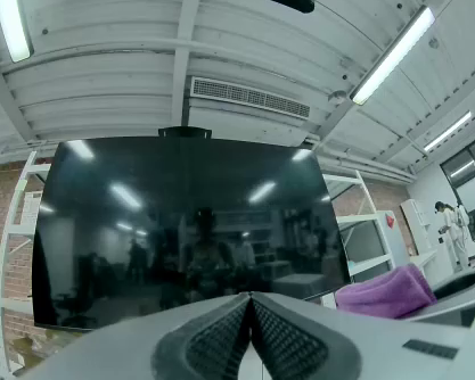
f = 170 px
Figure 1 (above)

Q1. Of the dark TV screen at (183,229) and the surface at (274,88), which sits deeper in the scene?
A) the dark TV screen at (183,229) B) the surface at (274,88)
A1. B)

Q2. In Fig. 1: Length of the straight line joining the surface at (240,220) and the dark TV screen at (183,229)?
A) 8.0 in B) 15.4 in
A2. A)

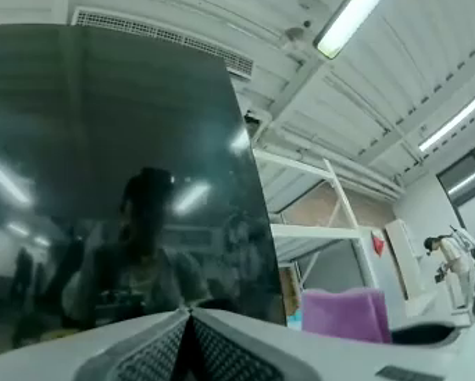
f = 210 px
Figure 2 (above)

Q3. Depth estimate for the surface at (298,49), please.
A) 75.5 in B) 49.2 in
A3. B)

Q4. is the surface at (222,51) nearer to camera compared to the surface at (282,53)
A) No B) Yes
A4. B)

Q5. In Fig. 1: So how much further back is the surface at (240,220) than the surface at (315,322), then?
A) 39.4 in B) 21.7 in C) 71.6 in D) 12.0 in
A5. B)

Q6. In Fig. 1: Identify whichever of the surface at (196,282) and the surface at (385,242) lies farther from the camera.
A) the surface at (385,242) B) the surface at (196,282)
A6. A)

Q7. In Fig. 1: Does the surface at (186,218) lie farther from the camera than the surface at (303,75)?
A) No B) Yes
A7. A)

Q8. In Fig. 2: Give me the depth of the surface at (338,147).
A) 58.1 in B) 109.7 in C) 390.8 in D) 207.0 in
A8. B)

